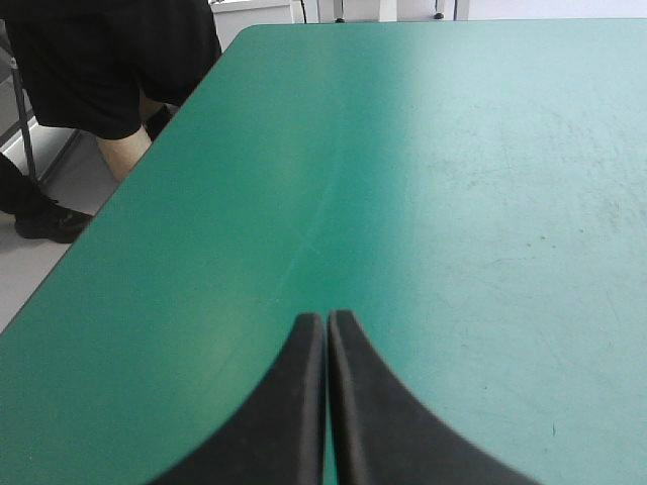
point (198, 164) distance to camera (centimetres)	48
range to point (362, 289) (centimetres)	35
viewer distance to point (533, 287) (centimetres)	34
